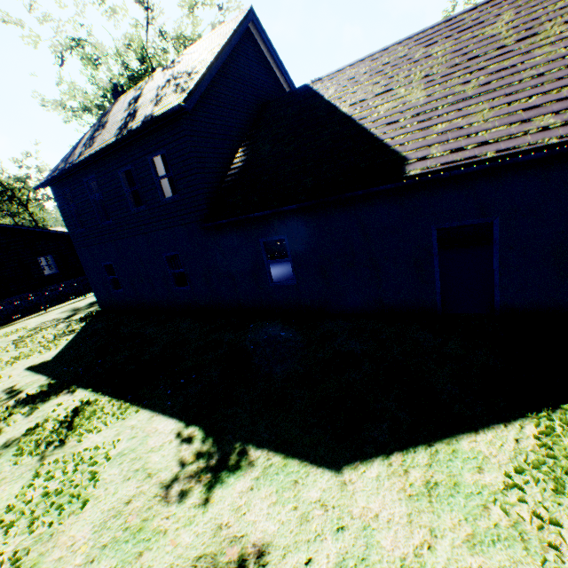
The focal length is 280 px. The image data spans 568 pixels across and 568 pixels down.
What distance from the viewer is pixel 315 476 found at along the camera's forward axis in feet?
12.3

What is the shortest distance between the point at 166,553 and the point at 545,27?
12161 mm

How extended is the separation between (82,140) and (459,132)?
17.8m

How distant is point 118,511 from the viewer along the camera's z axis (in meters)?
3.86

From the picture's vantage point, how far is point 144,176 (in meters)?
10.8

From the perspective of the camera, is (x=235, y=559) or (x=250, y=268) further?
(x=250, y=268)

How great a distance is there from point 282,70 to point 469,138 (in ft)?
37.1

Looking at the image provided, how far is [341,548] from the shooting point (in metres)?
2.92

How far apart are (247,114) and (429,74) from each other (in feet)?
22.9

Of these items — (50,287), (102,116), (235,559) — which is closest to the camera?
(235,559)

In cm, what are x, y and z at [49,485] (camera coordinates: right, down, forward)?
(-377, 323, 456)

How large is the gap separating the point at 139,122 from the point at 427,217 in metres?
10.0

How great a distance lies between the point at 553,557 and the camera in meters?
2.52

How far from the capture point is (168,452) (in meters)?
4.69

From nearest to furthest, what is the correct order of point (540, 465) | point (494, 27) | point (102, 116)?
1. point (540, 465)
2. point (494, 27)
3. point (102, 116)

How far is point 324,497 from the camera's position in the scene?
11.3ft

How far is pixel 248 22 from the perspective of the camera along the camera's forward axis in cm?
1155

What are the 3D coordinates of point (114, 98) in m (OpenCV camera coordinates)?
(-10.59, -11.64, 17.78)

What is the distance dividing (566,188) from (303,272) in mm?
5955

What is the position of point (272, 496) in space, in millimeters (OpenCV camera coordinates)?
(-152, 2694, 3600)

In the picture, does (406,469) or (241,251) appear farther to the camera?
(241,251)

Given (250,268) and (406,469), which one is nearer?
(406,469)

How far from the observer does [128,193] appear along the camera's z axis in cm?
1157
